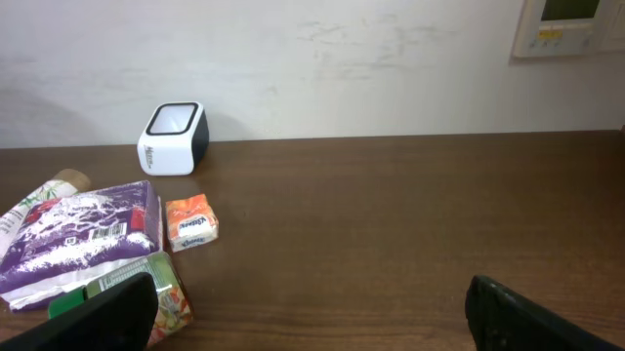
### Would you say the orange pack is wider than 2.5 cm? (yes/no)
Yes

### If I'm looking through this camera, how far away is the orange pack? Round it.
Its depth is about 37 cm.

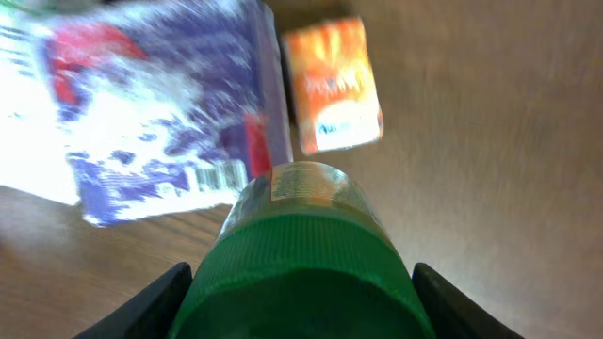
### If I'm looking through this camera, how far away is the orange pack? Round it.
Its depth is about 20 cm.

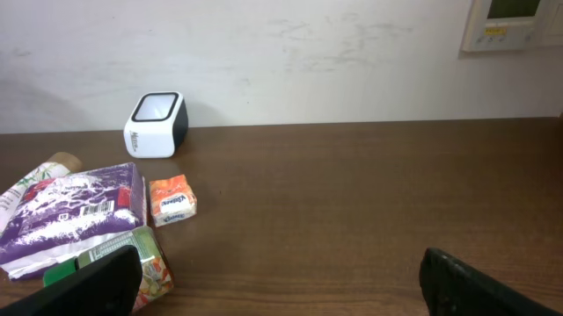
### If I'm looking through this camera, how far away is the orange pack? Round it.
Its depth is about 37 cm.

